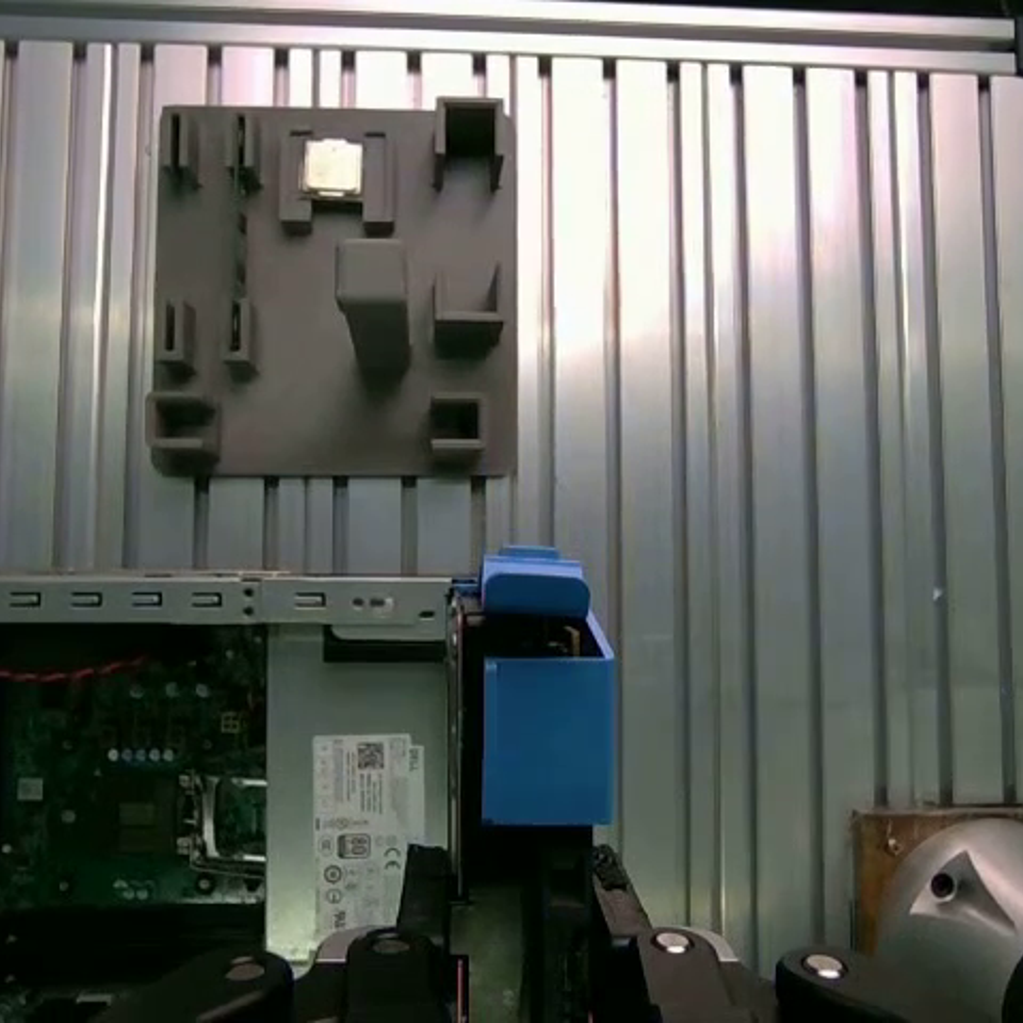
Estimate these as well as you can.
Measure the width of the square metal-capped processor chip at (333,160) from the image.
approximately 3.2 cm
